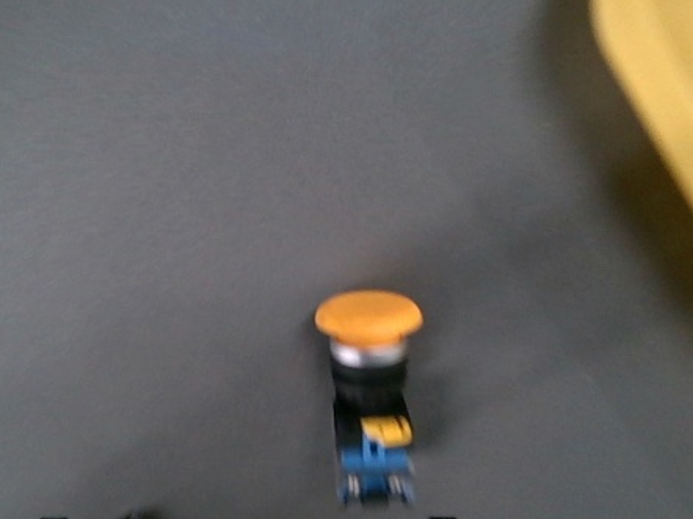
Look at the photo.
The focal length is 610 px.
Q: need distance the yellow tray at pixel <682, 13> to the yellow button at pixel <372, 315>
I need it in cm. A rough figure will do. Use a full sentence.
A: Taking depth into account, the yellow tray at pixel <682, 13> and the yellow button at pixel <372, 315> are 15 centimetres apart.
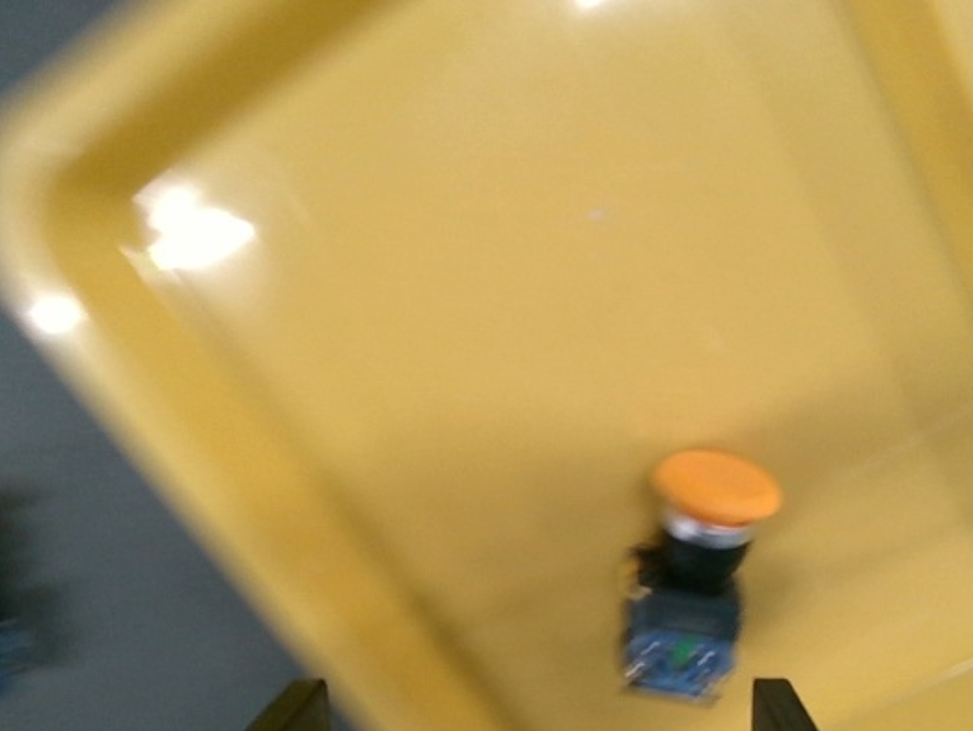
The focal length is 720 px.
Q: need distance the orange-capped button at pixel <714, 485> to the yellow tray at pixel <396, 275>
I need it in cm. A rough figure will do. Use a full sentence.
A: Taking depth into account, the orange-capped button at pixel <714, 485> and the yellow tray at pixel <396, 275> are 12 centimetres apart.
